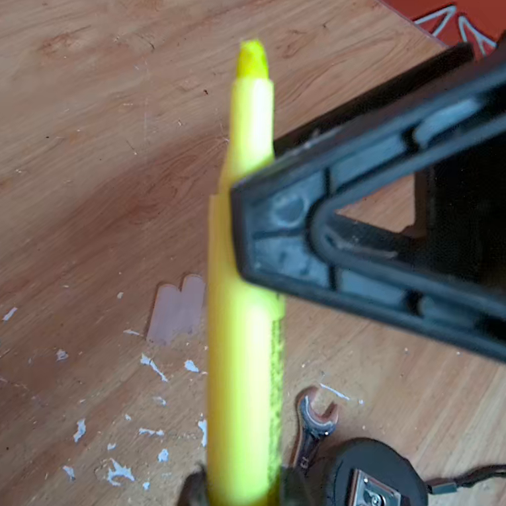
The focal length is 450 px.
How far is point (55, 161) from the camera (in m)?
0.351
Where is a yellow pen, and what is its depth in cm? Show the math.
Pixel: (253, 335)
Edges: (209, 346), (281, 347)
Size in the image = sqrt((281 - 209)^2 + (347 - 346)^2) = 72 px
True size ≈ 1.3 cm
Depth = focal length * true size / size in the image = 450 * 1.3 / 72 = 8.1 cm
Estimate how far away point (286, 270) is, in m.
0.075
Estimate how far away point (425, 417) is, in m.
0.293
